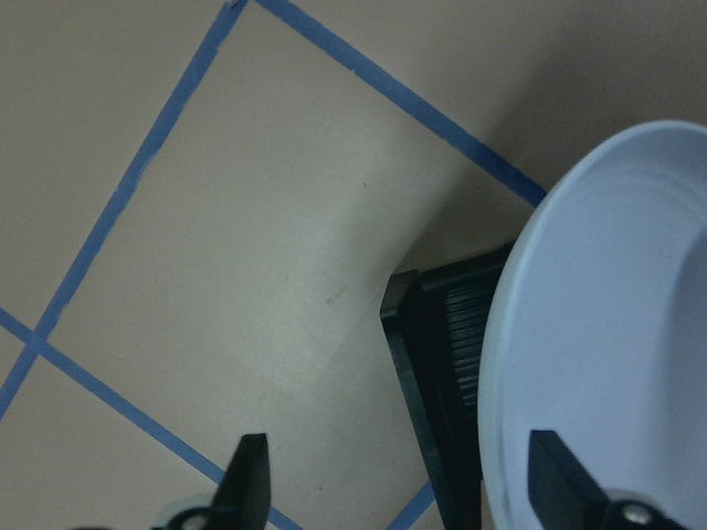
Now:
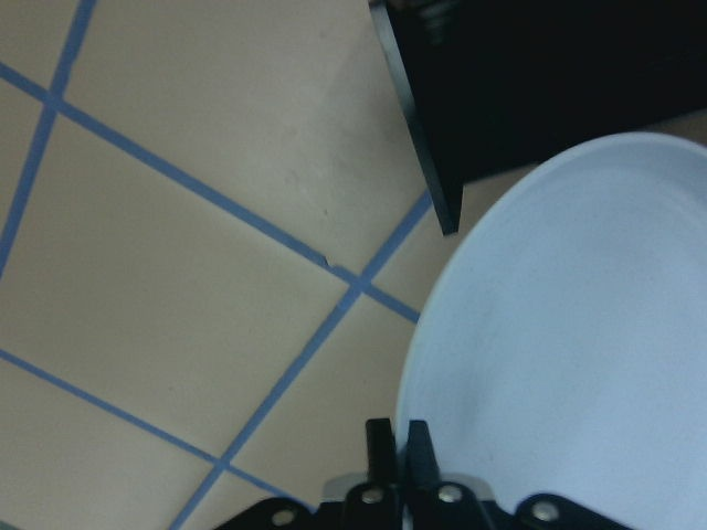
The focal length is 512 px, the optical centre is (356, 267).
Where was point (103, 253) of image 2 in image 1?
[56, 507]
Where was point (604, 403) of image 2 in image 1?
out of view
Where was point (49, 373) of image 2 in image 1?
out of view
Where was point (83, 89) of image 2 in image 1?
[70, 335]
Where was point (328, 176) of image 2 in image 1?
[324, 449]
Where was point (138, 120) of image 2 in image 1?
[123, 371]
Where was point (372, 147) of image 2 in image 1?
[377, 424]
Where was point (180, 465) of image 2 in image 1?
out of view
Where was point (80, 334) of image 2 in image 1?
out of view
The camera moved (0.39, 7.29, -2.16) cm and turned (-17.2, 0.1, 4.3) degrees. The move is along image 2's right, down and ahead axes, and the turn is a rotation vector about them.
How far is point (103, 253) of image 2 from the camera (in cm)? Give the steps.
Match in image 1: (56, 507)
Lens distortion: small
Without the rotation = (56, 507) rotated by (17.2, -0.1, -4.3) degrees = (94, 358)
Disparity in y = 358 − 253 = 105 px
Pixels from centre = 358 − 267 = 91 px
Depth = (focal length × move down − pixels from centre × move ahead) ÷ disparity = (512 × 7.29 − 91 × (-2.16)) ÷ 105 = (3732.48 − (-196.56)) ÷ 105 = 3929.04 ÷ 105 = 37.4 cm
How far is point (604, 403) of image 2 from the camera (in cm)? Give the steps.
Match in image 1: out of view, so can't triangulate
Estimated depth ≈ 21.6 cm
